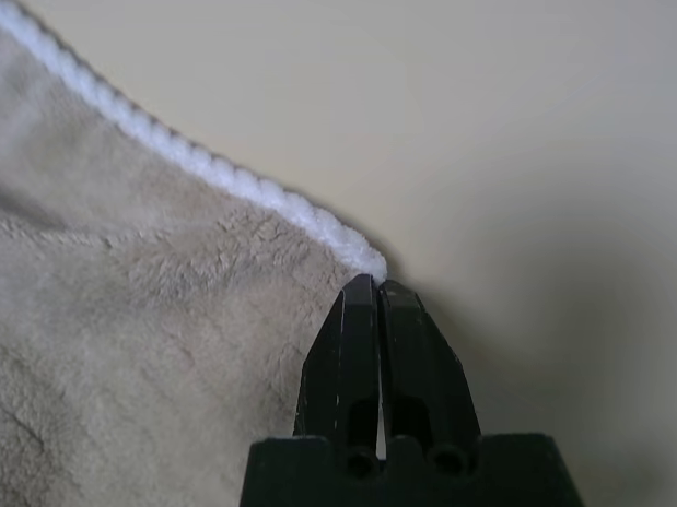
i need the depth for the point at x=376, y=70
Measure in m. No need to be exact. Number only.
0.16
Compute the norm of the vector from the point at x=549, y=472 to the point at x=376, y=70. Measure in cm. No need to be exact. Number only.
15
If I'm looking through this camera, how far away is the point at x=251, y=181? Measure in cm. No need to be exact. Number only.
14
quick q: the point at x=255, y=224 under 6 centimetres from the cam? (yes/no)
no
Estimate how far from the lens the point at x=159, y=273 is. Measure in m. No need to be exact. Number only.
0.14
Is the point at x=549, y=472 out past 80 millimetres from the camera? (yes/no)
no
